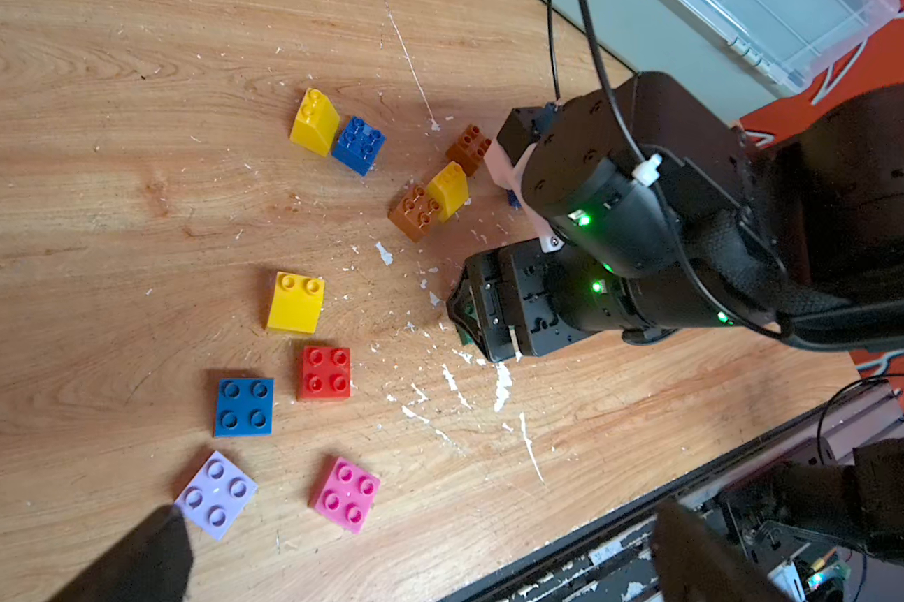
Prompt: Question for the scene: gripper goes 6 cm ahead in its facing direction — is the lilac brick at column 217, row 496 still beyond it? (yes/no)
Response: yes

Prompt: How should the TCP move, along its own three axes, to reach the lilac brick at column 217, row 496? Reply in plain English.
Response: It's 11.0 cm left, 13.9 cm down and 11.5 cm forward in the gripper's frame.

